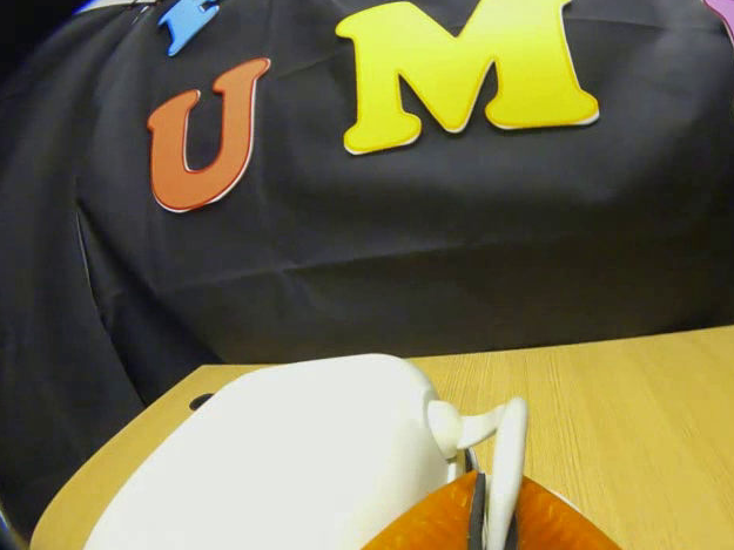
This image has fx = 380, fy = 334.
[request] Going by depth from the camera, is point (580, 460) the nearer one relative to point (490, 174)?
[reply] Yes
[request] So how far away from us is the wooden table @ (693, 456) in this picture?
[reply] Approximately 19 cm.
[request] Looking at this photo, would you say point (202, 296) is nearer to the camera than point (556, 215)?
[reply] No
